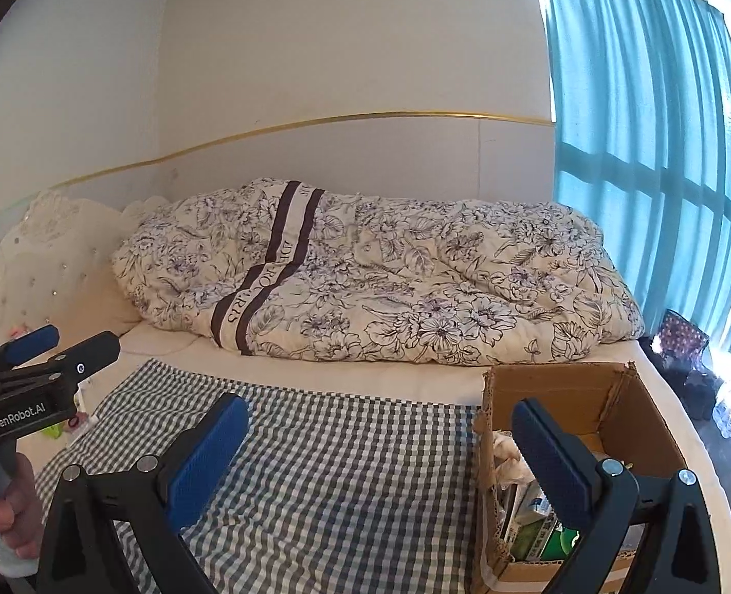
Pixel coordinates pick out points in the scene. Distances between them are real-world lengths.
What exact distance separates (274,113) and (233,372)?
120.0 centimetres

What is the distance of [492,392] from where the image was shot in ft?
1.120

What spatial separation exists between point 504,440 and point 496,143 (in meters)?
1.194

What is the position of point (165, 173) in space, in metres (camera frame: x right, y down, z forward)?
(-1.199, -0.737, 1.516)

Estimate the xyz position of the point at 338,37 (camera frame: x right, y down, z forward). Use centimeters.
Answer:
(-13.7, -115.2, 106.0)

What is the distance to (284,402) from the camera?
1.853 feet

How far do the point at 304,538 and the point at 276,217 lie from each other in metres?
0.901

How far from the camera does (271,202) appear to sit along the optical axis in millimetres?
993

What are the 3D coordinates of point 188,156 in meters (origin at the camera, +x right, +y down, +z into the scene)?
(-0.990, -0.783, 1.441)

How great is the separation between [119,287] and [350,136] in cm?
108.9

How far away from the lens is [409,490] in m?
0.378

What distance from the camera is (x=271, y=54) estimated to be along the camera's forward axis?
1147 mm

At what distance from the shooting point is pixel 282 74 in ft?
3.880

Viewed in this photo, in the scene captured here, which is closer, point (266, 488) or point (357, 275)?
point (266, 488)

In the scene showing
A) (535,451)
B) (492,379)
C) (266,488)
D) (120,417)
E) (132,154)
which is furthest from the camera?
(132,154)

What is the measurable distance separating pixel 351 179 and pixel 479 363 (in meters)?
1.004

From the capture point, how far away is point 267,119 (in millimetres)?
1288

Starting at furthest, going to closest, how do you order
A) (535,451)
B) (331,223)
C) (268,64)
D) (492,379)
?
(268,64), (331,223), (492,379), (535,451)

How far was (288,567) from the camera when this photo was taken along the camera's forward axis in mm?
269

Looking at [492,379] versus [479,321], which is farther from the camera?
[479,321]

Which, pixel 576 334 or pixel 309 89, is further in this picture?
pixel 309 89

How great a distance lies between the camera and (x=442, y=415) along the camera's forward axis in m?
0.497

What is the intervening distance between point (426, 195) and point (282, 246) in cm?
65.6
